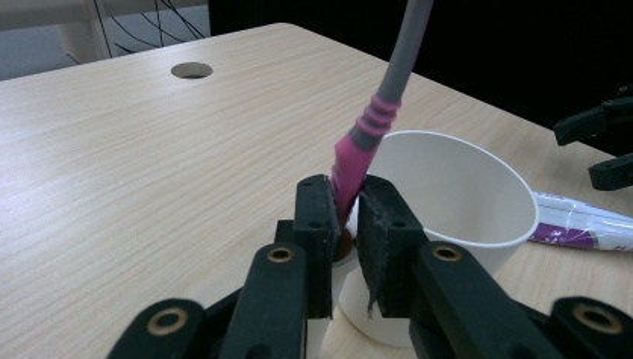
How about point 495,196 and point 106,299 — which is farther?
point 106,299

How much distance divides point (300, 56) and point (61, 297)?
404 millimetres

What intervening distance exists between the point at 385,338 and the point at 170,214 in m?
0.163

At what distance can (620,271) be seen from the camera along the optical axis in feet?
0.811

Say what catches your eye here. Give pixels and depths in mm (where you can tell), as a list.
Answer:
- toothbrush (373, 126)
- white cup (465, 202): 178 mm

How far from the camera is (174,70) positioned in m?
0.400

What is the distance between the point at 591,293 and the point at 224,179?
0.281m

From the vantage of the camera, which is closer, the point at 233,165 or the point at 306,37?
the point at 233,165

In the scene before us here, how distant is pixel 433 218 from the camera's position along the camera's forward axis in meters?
0.195

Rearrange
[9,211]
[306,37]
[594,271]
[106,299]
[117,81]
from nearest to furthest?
[106,299], [9,211], [594,271], [117,81], [306,37]

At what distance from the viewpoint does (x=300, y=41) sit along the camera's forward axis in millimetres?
524

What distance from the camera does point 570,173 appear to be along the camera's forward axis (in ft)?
1.114

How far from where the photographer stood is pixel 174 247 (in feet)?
0.695

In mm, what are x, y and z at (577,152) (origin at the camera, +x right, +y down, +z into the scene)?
(302, -32, 376)

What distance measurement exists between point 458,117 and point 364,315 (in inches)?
12.01

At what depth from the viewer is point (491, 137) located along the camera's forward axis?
1.226ft

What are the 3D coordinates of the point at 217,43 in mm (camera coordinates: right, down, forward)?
(-145, -199, 478)

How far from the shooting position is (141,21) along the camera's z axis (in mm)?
1746
